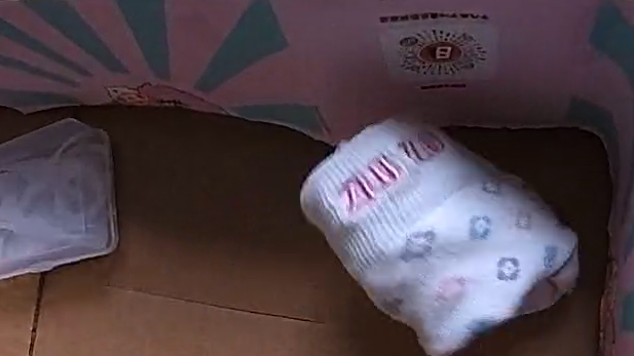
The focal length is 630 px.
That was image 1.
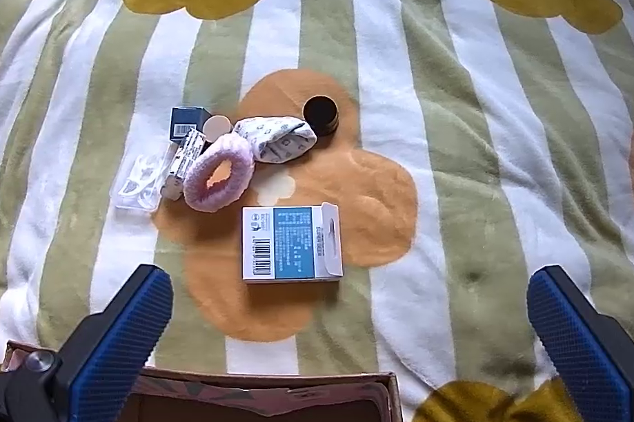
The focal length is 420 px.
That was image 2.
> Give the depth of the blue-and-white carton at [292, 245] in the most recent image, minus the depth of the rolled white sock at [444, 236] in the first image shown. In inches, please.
7.4
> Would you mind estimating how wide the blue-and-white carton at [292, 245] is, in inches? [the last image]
3.4
